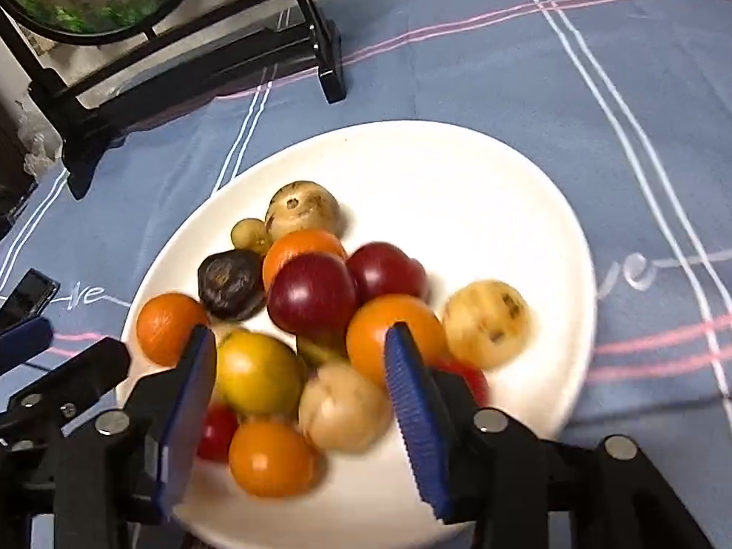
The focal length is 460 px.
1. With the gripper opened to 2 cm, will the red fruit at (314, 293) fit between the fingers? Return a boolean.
false
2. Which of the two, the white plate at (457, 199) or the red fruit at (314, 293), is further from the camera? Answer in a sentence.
Between the white plate at (457, 199) and the red fruit at (314, 293), the one lying at greater depth is the white plate.
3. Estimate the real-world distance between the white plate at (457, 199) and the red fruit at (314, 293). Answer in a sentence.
The white plate at (457, 199) and the red fruit at (314, 293) are 11.4 cm apart.
